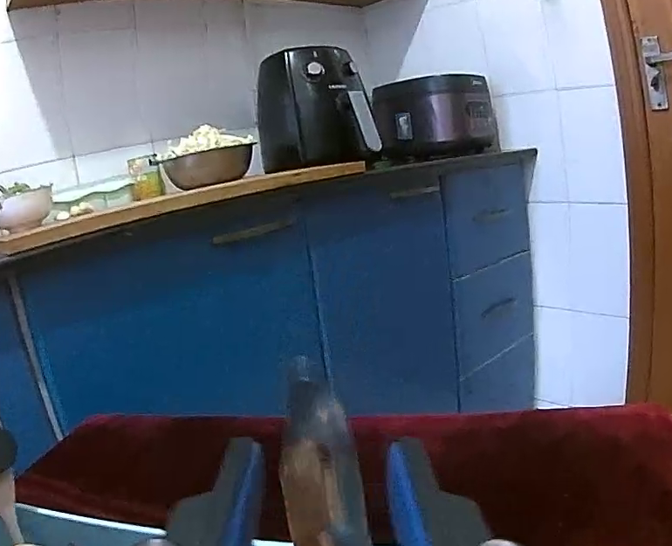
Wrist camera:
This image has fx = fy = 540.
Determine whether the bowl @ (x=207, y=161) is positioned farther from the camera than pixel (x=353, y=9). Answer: Nope
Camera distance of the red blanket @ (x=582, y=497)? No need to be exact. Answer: 29 centimetres
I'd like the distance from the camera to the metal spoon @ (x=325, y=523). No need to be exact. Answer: 11 centimetres
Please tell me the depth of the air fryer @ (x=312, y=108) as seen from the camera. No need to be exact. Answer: 111 centimetres
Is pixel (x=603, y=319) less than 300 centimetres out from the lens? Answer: Yep
